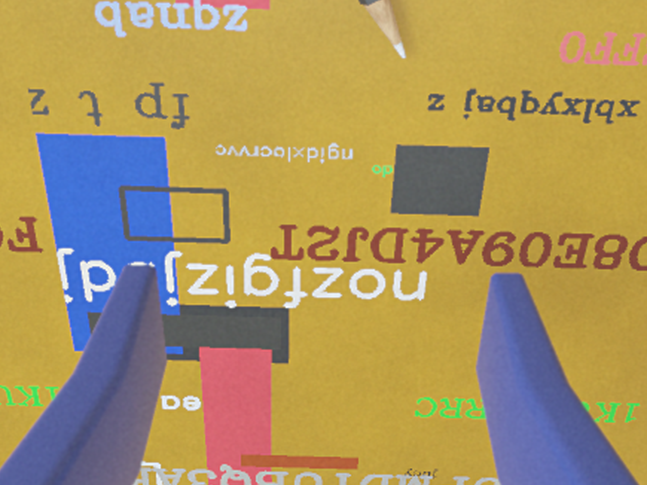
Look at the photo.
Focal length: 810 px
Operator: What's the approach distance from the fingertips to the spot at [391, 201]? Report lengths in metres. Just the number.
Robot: 0.100
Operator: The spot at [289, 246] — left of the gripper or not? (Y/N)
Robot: Y
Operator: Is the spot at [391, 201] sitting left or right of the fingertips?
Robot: right
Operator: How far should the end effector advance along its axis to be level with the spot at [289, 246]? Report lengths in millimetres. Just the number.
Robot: 100
